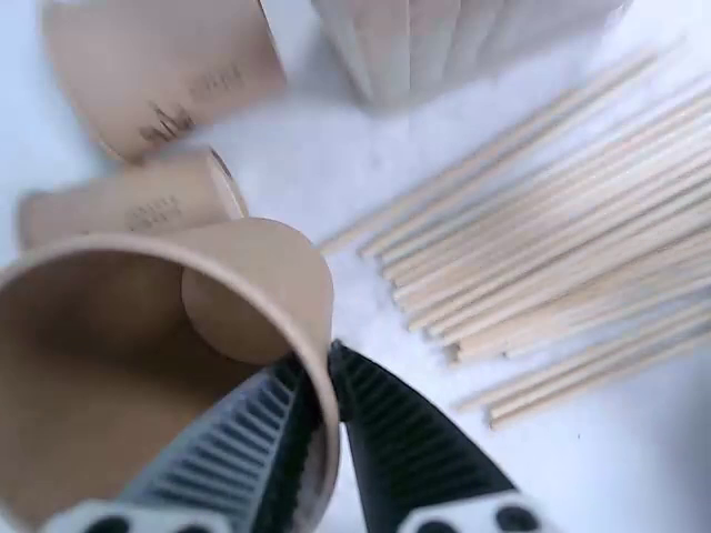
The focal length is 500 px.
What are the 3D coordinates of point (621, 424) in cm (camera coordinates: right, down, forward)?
(14.0, 8.4, 26.8)

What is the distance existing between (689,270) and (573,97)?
0.335ft

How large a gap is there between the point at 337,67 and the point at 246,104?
50 millimetres

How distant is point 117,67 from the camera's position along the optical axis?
0.694 ft

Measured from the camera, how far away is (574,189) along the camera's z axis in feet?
0.829

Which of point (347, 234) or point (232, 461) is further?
point (347, 234)

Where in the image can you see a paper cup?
[167,322]

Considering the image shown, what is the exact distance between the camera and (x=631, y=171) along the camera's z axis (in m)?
0.248

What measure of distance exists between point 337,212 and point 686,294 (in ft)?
0.591

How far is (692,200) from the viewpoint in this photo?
24.5 centimetres

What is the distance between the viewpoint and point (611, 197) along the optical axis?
0.250m

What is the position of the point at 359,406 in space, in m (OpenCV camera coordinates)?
(0.001, 0.031, 0.112)

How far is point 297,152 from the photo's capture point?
268mm

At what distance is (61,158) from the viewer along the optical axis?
0.933 feet

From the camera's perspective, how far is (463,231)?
264 mm

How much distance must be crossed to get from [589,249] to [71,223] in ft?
0.817

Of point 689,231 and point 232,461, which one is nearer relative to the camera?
point 232,461
